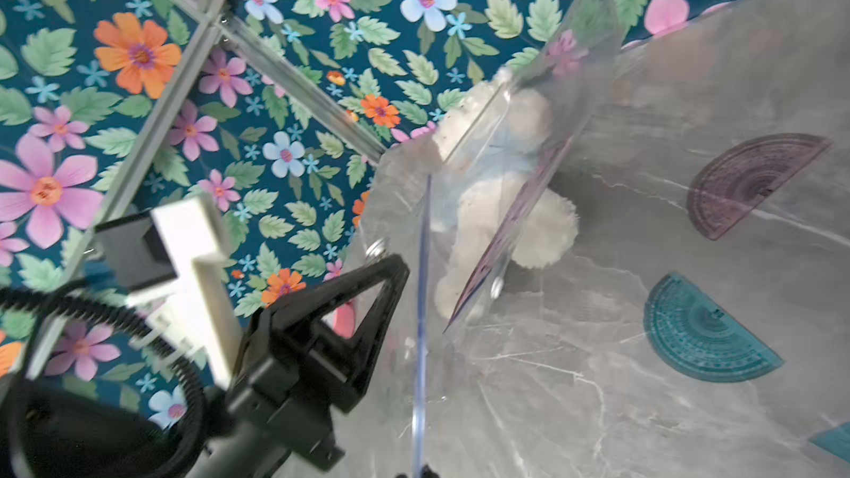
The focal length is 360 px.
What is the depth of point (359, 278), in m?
0.206
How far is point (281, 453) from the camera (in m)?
0.184
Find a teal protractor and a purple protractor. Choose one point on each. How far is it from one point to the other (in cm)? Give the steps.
Teal protractor: pixel (704, 337), depth: about 29.0 cm
Purple protractor: pixel (749, 183), depth: about 30.5 cm
Offset in the image plane: about 13.1 cm
Depth offset = 30.5 - 29.0 = 1.5 cm
Total distance = sqrt(offset in the image plane^2 + depth offset^2) = sqrt(13.1^2 + 1.5^2) = 13.2 cm
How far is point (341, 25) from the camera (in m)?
0.592
